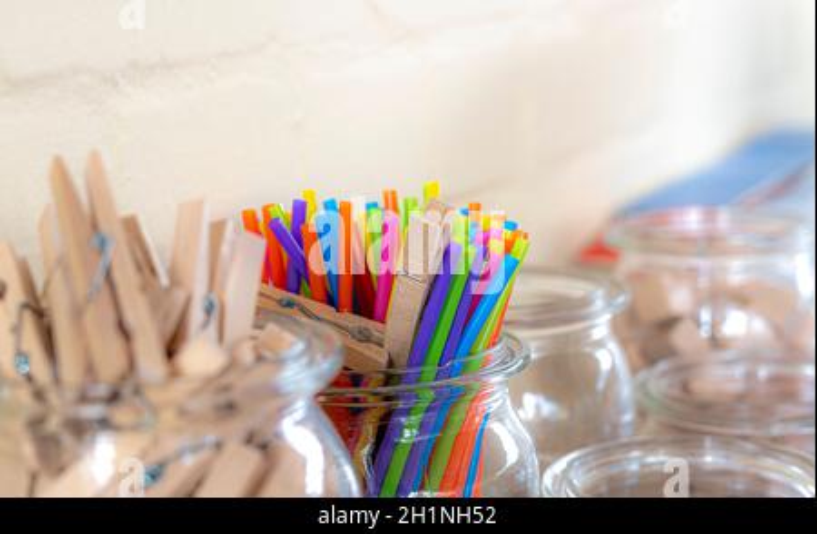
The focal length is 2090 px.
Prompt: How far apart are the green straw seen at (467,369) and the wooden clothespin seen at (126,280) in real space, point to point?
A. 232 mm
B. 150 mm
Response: B

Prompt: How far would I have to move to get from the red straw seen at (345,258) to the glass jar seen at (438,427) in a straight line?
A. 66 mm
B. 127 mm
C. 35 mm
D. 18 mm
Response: A

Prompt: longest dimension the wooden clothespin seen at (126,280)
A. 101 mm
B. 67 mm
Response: B

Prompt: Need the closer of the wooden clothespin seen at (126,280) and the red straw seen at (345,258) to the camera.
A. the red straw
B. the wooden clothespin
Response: B

